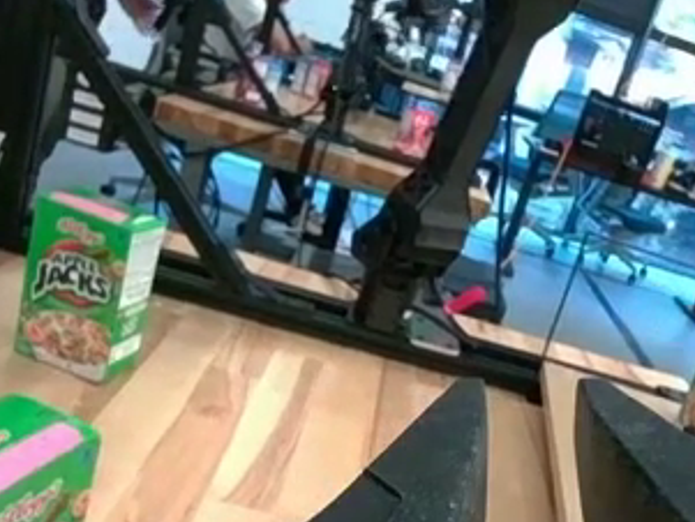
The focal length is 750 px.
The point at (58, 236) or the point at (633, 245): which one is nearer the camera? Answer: point at (58, 236)
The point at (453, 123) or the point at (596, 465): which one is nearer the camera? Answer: point at (596, 465)
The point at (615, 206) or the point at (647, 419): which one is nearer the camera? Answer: point at (647, 419)
